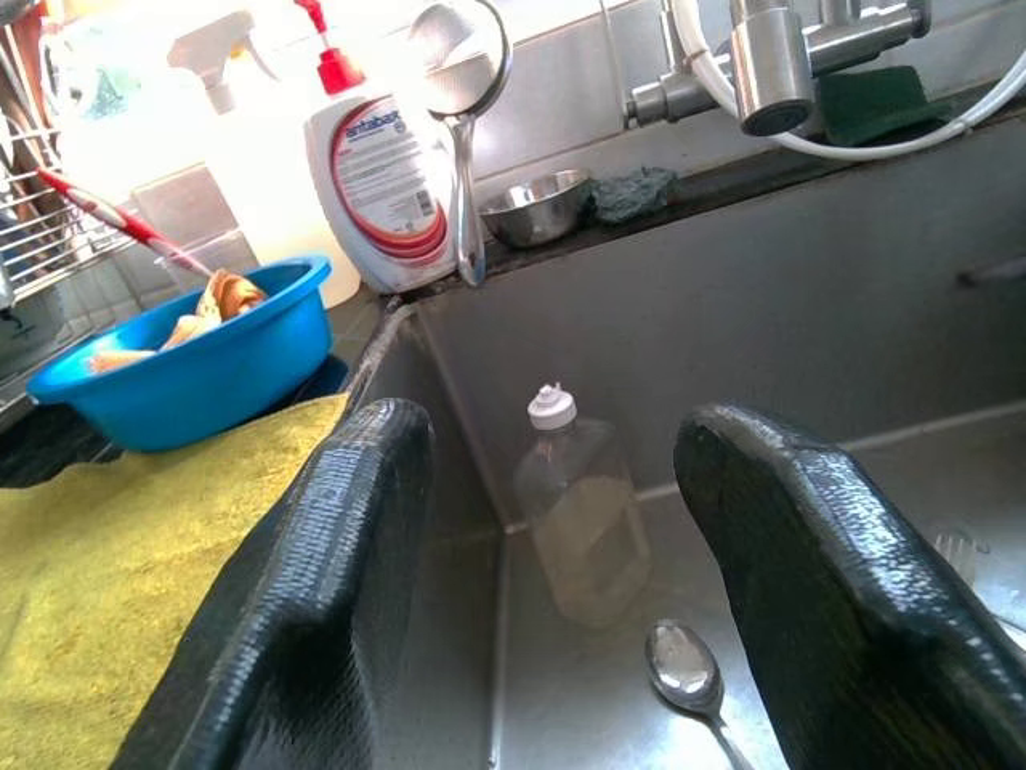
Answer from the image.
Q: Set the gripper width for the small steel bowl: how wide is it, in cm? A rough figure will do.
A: 7
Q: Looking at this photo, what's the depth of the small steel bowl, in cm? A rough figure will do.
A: 44
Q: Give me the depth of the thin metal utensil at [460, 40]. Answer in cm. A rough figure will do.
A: 43
